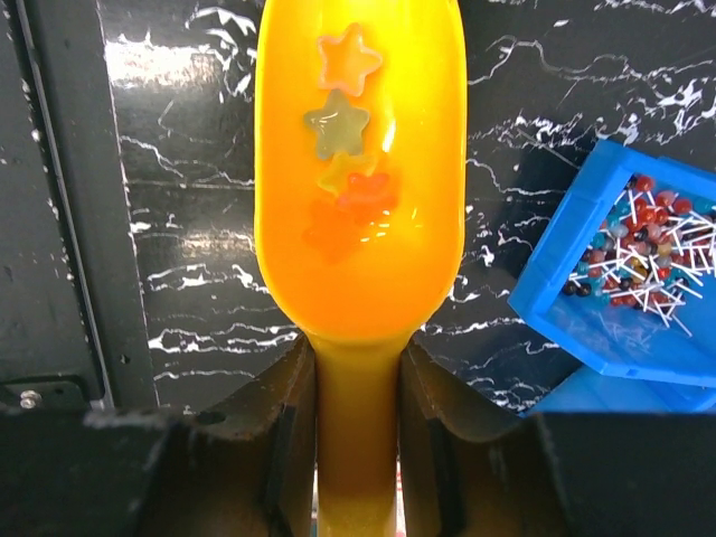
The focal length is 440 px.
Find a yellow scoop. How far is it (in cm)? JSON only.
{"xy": [361, 78], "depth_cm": 11.4}
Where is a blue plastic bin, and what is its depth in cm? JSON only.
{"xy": [622, 341], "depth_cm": 37.6}
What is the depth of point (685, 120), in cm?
36.4
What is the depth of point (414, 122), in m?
0.116
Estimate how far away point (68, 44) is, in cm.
24.7
